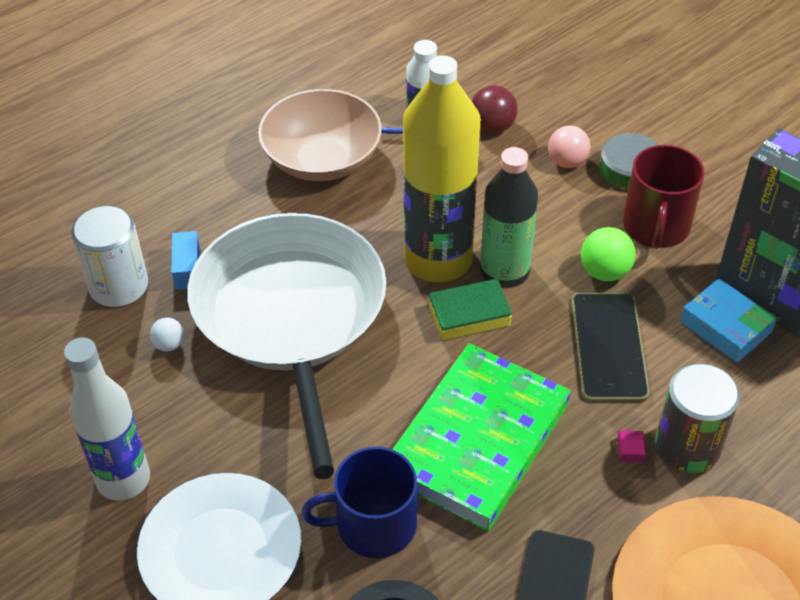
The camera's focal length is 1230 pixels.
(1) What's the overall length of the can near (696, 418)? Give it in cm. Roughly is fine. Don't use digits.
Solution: twelve centimetres
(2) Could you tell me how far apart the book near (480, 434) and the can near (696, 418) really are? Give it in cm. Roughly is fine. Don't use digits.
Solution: twenty-four centimetres
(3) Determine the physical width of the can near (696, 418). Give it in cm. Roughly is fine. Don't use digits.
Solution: seven centimetres
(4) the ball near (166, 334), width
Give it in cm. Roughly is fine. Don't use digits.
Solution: four centimetres
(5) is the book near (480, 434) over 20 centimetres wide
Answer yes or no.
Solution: no
